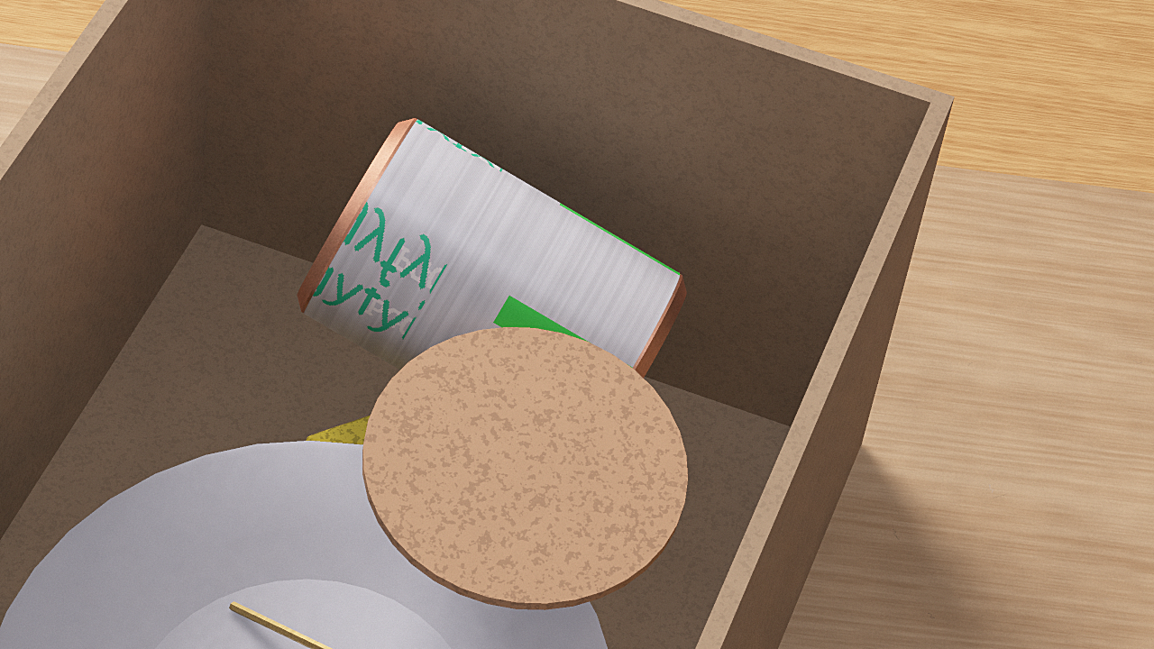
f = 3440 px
The distance from the camera to the coaster at <525, 468> is 1064 mm.
The photo places the can at <478, 260> at a depth of 1097 mm.
Of the point at <673, 463> and the point at <208, 238>, the one nearer the lens is the point at <673, 463>.
The distance from the can at <478, 260> to the coaster at <525, 468> is 74 mm.
Looking through the camera, the point at <1141, 103> is about 2411 mm away.
The point at <325, 42> appears at a camera distance of 1175 mm.
The point at <661, 549> sits 1054 mm from the camera.
